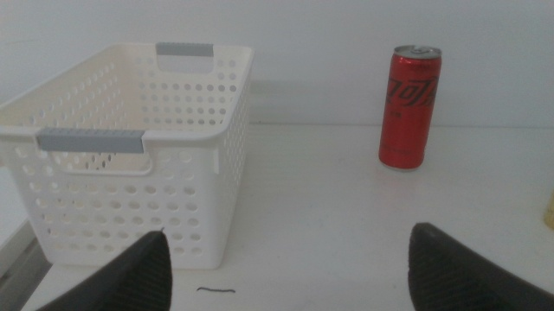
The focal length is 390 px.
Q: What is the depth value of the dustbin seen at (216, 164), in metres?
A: about 0.286 metres
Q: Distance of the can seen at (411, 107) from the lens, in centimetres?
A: about 45.5 centimetres
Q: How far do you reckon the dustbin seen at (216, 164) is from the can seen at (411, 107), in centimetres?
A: about 26.8 centimetres
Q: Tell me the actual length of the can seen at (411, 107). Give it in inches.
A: about 5.9 inches
